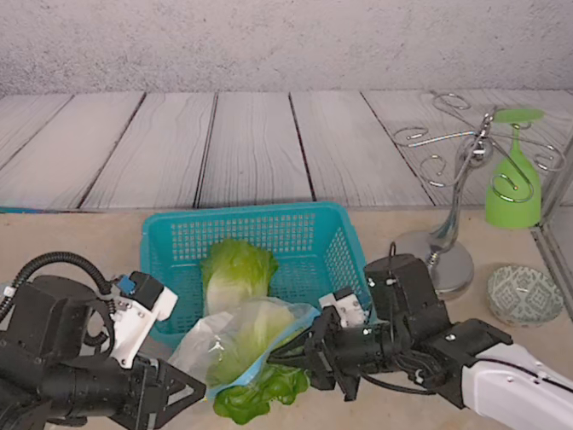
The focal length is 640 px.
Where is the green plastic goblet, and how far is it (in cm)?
(515, 192), 86.8 cm
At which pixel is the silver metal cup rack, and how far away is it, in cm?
(463, 130), 93.2 cm
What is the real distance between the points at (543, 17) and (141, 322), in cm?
80.2
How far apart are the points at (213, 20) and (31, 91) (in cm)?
33.0
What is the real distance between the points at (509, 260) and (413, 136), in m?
0.36
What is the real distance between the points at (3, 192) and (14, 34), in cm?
33.9
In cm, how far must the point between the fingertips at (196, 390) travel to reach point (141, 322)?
11.2
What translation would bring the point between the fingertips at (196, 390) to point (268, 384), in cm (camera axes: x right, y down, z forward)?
8.5, 1.0, 8.3
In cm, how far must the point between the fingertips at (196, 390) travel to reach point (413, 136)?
52.8
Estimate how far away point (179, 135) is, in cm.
114.4
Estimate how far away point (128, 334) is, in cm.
63.0
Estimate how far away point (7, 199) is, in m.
1.25
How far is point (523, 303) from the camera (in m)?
1.08
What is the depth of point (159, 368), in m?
0.62
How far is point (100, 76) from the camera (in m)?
1.06
